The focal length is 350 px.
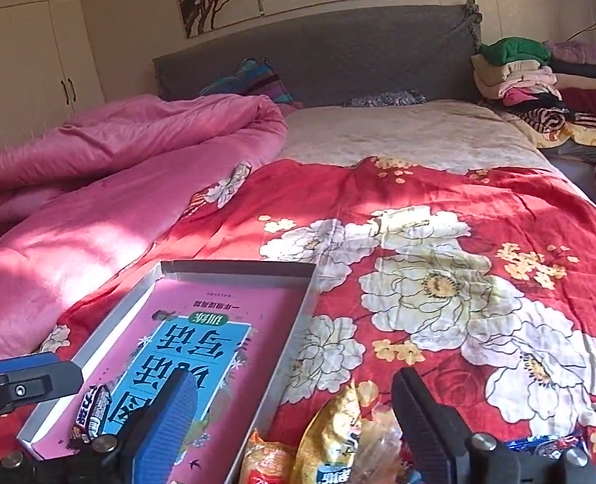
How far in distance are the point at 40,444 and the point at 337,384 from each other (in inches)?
11.82

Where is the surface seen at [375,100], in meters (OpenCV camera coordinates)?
(0.410, -0.766, 1.714)

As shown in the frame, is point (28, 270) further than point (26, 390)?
Yes

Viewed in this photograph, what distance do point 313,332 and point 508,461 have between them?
0.912ft

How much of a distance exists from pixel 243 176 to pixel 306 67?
150.0 centimetres

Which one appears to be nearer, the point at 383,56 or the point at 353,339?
the point at 353,339

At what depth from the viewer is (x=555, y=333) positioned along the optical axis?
0.23 meters

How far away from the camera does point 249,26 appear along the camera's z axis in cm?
202.0

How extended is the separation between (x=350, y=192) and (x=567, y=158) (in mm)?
1250

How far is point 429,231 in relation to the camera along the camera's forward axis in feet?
1.46

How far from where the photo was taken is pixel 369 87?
1.85 meters

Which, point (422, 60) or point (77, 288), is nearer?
point (77, 288)

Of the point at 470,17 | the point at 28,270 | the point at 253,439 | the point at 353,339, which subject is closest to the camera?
the point at 253,439

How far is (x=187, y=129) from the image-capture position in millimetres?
852

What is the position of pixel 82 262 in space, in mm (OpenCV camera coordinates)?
(-327, 22, 449)

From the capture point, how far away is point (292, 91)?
199.5 cm

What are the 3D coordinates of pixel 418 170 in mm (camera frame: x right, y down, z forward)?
(228, -140, 624)

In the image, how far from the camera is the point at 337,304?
35.8 cm

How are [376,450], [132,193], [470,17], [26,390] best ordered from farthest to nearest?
1. [470,17]
2. [132,193]
3. [376,450]
4. [26,390]

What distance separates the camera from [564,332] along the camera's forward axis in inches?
9.15

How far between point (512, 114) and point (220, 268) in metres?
1.51

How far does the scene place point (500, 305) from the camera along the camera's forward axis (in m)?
0.28

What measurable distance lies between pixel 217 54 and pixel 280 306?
86.29 inches
